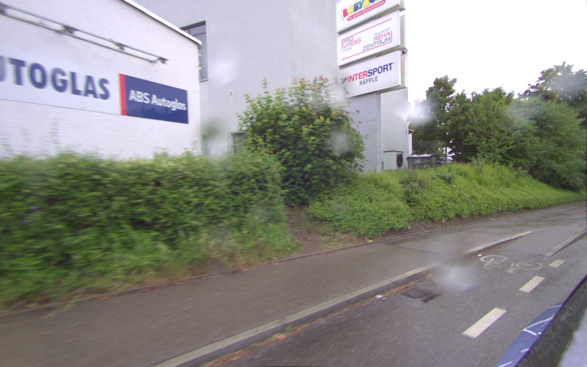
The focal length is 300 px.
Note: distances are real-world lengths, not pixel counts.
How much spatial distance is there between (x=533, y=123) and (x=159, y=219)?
1024 inches

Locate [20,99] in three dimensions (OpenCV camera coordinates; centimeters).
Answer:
(-524, -150, 590)

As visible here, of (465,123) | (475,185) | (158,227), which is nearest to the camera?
(158,227)

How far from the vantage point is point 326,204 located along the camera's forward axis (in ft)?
25.0

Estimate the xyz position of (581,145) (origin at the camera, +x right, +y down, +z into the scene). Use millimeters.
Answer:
(24593, -2804, 25597)

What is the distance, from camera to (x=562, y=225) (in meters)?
10.7

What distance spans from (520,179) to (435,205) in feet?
41.5

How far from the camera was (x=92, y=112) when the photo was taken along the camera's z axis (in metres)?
7.09

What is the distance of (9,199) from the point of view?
3.41 meters

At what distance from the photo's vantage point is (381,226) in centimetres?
736

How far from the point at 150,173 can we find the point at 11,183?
5.00 feet

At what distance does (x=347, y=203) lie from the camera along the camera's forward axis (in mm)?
7585

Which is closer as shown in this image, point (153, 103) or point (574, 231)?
point (153, 103)

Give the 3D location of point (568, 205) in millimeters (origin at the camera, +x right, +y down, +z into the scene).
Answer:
(18697, 1685, 20363)

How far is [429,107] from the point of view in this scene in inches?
889

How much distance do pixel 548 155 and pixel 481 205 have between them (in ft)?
66.0

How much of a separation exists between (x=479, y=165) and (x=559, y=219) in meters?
3.74

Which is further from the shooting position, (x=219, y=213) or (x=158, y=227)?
(x=219, y=213)

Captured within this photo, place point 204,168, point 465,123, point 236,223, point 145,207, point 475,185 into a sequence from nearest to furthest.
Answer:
point 145,207, point 204,168, point 236,223, point 475,185, point 465,123

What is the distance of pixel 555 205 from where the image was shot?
19.9 meters

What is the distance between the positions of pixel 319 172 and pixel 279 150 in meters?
1.26

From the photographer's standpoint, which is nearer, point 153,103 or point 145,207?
point 145,207

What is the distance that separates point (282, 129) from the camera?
26.7ft
